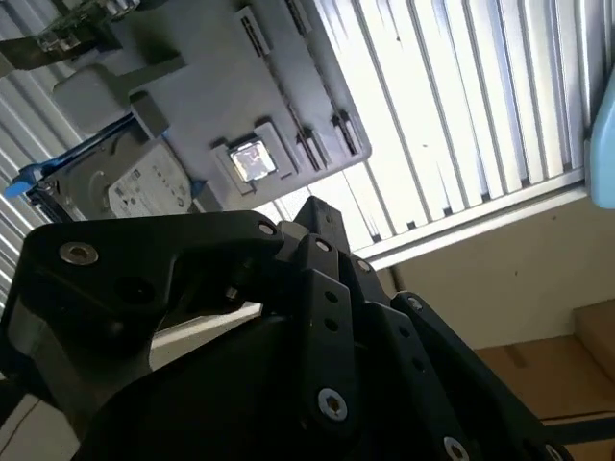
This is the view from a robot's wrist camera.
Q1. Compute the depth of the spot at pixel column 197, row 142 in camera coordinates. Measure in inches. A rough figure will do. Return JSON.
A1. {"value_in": 14}

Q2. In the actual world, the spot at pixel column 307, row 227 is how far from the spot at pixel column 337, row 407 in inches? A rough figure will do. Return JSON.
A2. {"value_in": 3}

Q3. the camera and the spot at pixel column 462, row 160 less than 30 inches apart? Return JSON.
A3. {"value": true}

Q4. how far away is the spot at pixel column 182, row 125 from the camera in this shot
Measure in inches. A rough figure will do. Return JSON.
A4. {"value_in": 14}

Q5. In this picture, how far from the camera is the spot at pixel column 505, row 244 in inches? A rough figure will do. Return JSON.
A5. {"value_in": 51}

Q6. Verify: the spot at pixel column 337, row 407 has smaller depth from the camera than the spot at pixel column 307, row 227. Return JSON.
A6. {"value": true}

